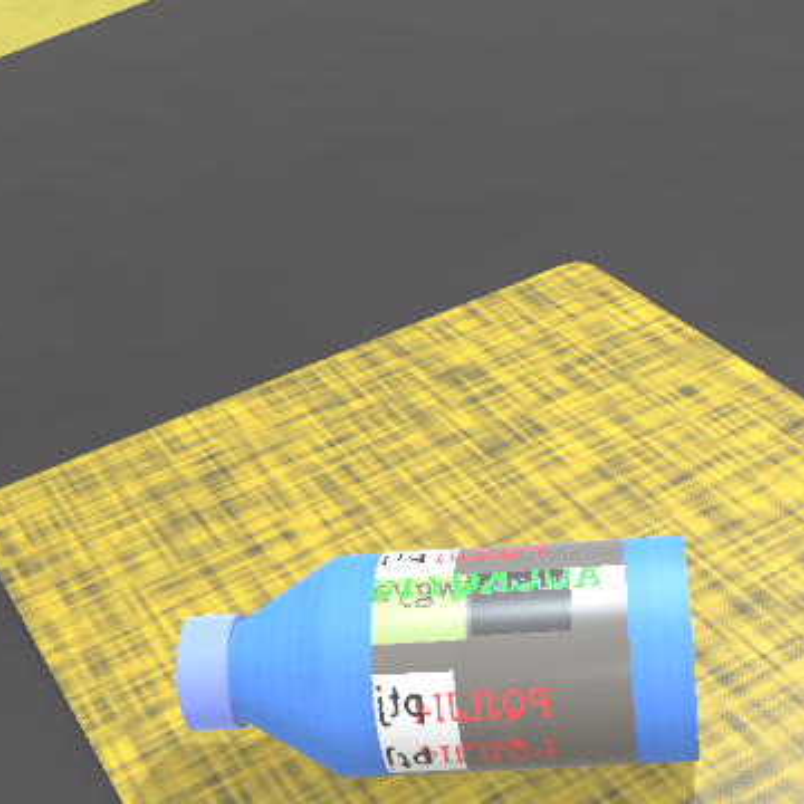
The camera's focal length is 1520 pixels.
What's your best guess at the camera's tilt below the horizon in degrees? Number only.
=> 33
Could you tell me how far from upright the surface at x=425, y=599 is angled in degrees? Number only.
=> 75
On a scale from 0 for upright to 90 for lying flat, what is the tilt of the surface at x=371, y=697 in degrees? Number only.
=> 27
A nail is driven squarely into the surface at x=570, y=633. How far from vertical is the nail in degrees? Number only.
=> 37
